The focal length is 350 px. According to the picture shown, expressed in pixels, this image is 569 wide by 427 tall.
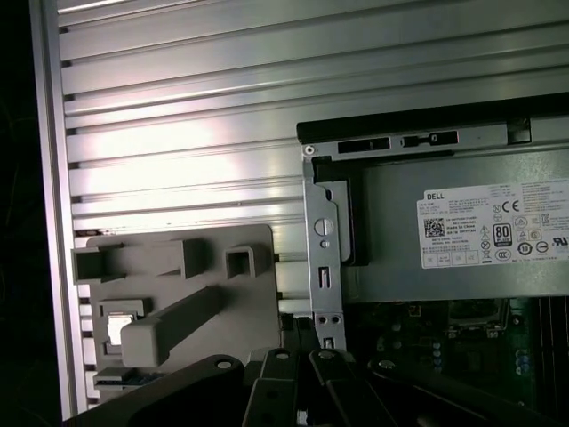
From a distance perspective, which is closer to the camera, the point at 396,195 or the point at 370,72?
the point at 396,195

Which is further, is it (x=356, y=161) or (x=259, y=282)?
(x=259, y=282)

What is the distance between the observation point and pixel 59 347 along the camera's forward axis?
0.417 meters

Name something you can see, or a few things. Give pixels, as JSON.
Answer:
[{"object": "cpu", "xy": [118, 328]}]

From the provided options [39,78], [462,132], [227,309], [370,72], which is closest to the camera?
[462,132]

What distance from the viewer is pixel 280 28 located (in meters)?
0.359

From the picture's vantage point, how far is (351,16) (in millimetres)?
345

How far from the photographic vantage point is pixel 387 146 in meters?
0.185

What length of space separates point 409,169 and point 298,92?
20.2 cm

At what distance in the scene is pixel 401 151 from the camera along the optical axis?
7.22 inches

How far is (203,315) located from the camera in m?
0.333

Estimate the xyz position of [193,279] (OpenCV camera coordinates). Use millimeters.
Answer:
(-96, 64, 378)

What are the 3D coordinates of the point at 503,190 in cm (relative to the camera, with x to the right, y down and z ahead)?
(11.6, -1.6, 18.4)

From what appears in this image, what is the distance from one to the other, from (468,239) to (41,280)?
161.8cm

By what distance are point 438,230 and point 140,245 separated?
0.314 m

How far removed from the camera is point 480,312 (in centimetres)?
31.5

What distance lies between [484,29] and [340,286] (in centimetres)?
29.8

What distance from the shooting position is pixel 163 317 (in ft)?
0.852
